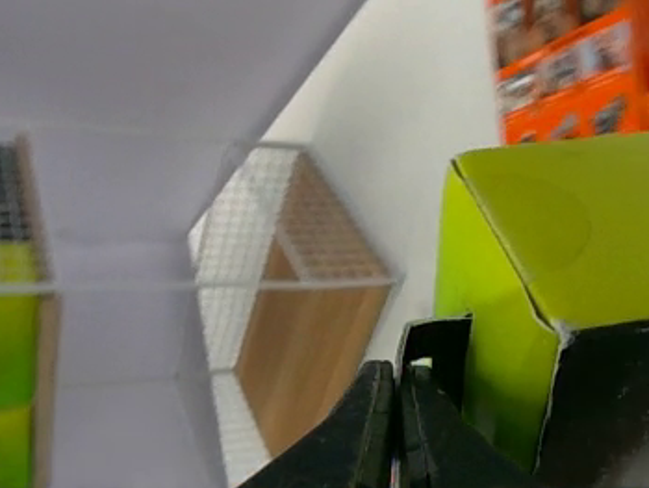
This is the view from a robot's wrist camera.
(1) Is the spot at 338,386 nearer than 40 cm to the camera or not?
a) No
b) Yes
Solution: a) No
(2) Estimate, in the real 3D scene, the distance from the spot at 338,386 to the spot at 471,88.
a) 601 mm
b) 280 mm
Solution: b) 280 mm
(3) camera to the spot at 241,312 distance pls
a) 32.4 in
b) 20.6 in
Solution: a) 32.4 in
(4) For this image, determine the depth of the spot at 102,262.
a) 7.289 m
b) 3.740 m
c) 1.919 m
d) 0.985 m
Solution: d) 0.985 m
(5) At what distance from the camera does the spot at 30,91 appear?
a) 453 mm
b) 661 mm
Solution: b) 661 mm
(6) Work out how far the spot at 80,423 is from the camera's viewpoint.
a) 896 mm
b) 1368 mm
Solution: a) 896 mm
